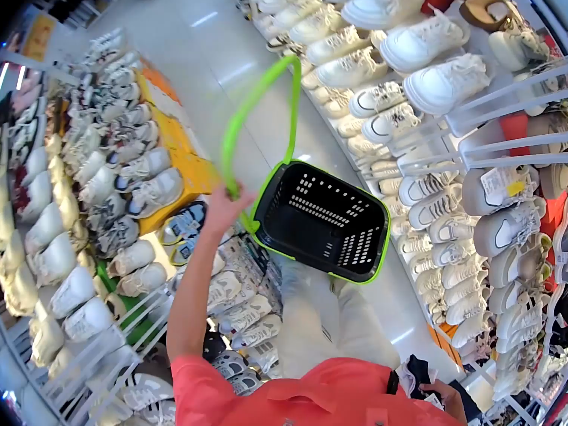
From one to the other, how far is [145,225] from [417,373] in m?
1.00

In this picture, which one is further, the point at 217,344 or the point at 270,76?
the point at 217,344

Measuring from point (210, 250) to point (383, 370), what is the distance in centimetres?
46.7

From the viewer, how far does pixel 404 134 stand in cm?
64.6

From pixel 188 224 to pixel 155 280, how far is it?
0.24 metres

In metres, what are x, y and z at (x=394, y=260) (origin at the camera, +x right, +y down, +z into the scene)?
(0.645, 0.280, 1.214)

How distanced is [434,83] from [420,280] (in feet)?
3.87

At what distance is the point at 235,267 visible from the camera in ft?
2.49

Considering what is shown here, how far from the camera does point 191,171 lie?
847mm

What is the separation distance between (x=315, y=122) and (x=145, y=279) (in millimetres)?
1130

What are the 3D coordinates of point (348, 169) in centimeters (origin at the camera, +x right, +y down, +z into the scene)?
(35.6, -24.5, 123.8)

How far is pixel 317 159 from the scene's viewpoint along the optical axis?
1.32 metres

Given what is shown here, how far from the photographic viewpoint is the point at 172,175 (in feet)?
2.17

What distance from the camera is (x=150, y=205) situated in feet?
2.15

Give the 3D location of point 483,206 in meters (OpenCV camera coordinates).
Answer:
(0.380, -0.017, 0.319)

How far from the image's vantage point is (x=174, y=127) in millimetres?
919

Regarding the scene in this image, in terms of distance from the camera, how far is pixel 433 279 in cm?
107.1

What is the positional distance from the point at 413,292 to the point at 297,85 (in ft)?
4.39

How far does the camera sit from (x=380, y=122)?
628mm
